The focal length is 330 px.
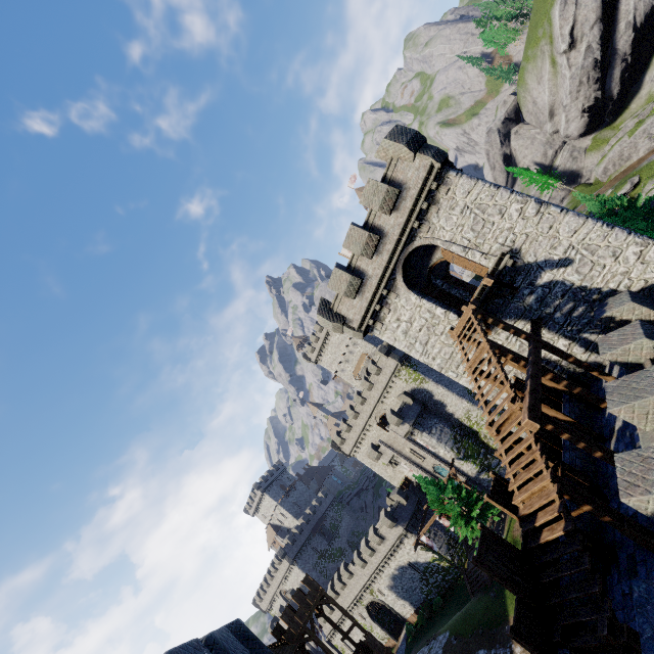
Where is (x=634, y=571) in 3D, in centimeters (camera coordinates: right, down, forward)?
(766, 610, 816)

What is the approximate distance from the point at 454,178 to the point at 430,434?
37.4m

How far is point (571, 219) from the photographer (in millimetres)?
14492

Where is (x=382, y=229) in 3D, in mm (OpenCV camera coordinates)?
(3058, -5358, 17953)

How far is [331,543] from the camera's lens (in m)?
73.1

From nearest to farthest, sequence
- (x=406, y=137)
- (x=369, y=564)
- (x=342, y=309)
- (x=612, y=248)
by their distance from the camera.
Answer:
(x=612, y=248) → (x=406, y=137) → (x=342, y=309) → (x=369, y=564)

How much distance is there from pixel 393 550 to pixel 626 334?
47.7m

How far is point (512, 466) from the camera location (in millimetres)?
10258

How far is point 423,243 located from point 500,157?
71621 millimetres

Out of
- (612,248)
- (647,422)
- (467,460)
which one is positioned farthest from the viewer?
(467,460)

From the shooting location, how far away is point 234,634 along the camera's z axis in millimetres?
8148

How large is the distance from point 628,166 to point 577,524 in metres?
66.2

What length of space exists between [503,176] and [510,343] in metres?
73.9

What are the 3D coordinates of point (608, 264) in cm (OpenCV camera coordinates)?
(1227, -274, 1425)

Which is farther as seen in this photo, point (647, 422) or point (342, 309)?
point (342, 309)

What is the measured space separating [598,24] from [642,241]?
61.2 metres

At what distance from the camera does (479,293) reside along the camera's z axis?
647 inches

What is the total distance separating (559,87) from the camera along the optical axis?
184ft

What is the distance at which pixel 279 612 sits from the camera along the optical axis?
64.3 m

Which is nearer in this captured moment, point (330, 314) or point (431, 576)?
point (330, 314)

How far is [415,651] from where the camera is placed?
41.2m

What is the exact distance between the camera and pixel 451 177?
16.3m

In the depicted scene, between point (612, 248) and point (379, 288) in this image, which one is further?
point (379, 288)
